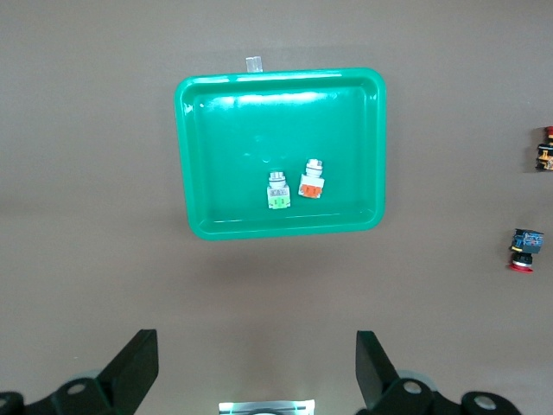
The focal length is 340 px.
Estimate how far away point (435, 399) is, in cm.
10.0
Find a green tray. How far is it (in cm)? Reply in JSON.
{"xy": [225, 130], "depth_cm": 55.6}
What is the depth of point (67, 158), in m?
0.553
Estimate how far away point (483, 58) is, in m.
0.551
